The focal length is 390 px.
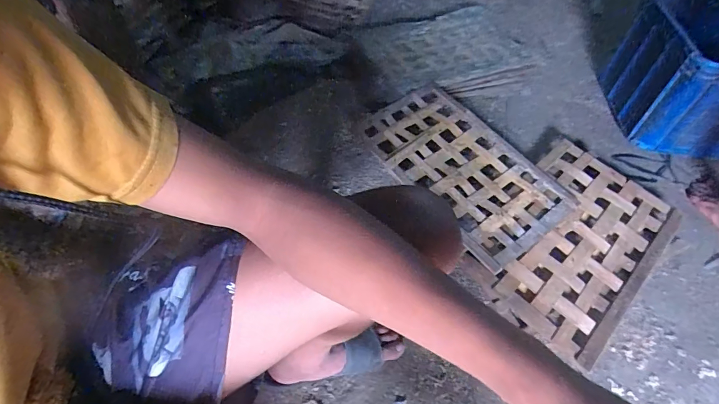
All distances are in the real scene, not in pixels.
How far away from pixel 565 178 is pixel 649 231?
22.1cm

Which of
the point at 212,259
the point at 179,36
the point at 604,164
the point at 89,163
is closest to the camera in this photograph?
the point at 89,163

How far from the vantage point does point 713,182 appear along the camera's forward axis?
1.08m

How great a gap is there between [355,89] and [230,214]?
1010 millimetres

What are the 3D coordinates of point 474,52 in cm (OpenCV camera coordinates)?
(36.8, -47.7, 123.5)

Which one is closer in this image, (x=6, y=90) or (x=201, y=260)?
(x=6, y=90)

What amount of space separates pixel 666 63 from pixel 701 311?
666 mm

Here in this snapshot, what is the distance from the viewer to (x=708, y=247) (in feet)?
3.04

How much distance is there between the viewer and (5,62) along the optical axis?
16.0 cm

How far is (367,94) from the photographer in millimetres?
1205

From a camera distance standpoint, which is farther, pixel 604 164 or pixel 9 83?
pixel 604 164

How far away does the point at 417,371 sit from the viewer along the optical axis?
0.74 meters

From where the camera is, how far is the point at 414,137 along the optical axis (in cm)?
104.6

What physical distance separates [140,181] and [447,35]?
127.3 centimetres

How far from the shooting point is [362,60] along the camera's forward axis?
1.22 m

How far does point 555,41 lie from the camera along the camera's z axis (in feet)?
5.02

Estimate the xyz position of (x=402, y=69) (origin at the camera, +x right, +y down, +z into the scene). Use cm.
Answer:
(13.4, -41.7, 121.6)

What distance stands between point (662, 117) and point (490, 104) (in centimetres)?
44.9

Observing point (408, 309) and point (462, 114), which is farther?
point (462, 114)

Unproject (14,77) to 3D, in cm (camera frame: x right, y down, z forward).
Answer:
(-14.7, -5.3, 16.4)

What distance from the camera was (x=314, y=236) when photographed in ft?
0.94

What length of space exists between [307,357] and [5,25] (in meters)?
0.55

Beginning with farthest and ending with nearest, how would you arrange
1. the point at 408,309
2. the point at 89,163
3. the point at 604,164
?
the point at 604,164, the point at 408,309, the point at 89,163
